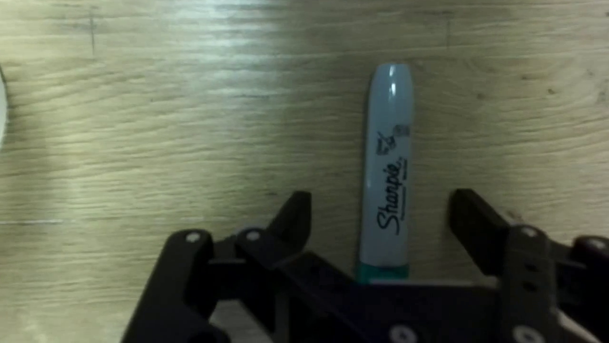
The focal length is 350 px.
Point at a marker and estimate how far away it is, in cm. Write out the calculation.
Location: (388, 190)
Edge pixels: (364, 172), (410, 174)
Apparent size = sqrt((410 - 364)**2 + (174 - 172)**2) = 46 px
True size ~ 2.0 cm
Depth = focal length * true size / apparent size = 350 * 2.0 / 46 = 15.2 cm
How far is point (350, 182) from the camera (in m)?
0.161
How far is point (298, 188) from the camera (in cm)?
15.9
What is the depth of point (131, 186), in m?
0.152
